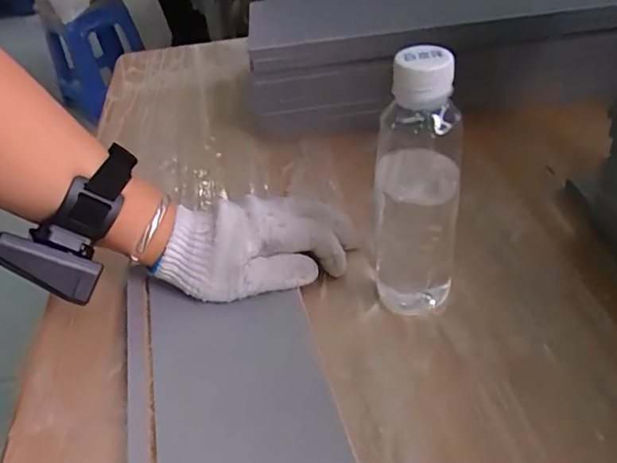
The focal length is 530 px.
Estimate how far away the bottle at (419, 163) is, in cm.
34.2
